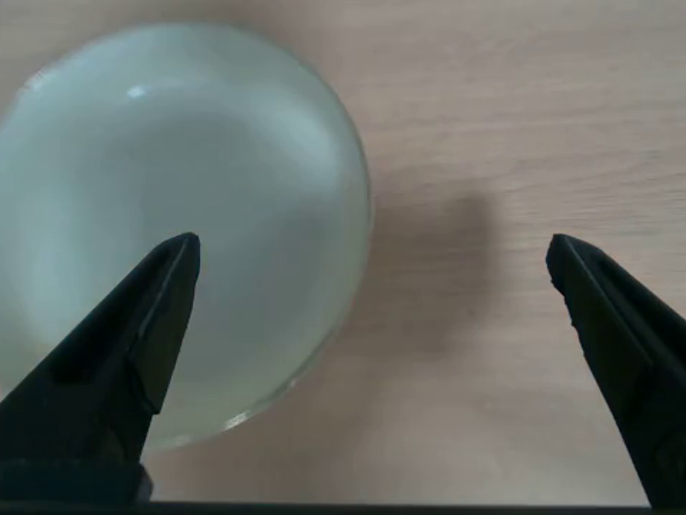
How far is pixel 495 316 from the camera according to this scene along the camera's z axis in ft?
0.587

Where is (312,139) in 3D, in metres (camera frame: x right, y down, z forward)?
(-0.012, -0.046, 0.184)

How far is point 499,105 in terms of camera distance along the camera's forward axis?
0.621 feet

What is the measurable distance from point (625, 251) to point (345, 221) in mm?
111

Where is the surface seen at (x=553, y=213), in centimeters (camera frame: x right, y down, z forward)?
(8.4, -1.7, 18.5)

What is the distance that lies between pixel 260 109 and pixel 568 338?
0.149 meters

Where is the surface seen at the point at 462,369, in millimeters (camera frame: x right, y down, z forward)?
(46, 43, 179)

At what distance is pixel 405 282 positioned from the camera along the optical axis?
18.2cm

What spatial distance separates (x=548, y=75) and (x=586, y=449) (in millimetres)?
147

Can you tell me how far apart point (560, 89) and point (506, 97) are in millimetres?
22

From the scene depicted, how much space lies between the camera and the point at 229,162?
0.632 feet

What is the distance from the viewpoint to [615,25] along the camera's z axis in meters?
0.189

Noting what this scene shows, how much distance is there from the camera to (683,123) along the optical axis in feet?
0.612

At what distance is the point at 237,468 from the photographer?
190 mm

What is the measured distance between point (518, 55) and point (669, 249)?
98mm

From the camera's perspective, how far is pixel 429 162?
0.188 meters

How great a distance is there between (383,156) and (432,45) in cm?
5.3

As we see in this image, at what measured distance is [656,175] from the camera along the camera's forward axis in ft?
0.612
